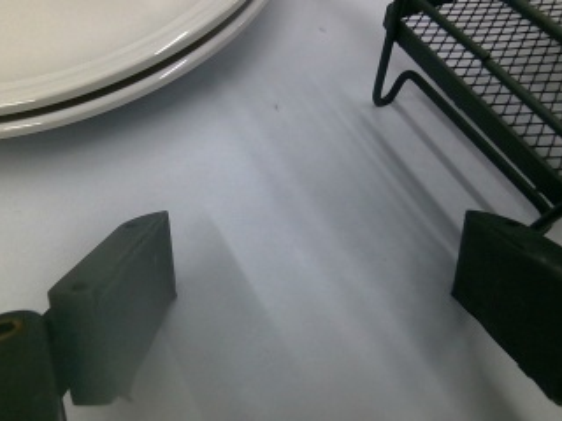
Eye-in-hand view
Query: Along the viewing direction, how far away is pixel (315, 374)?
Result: The camera is 9.2 cm from pixel (315, 374).
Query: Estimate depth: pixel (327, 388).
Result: Around 9.1 cm.
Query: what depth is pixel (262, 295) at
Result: Approximately 10.3 cm.
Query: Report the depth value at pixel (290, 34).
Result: Roughly 15.2 cm.
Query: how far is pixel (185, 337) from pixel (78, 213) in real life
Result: Somewhere around 5.3 cm.
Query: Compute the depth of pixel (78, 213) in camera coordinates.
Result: Looks like 11.7 cm.
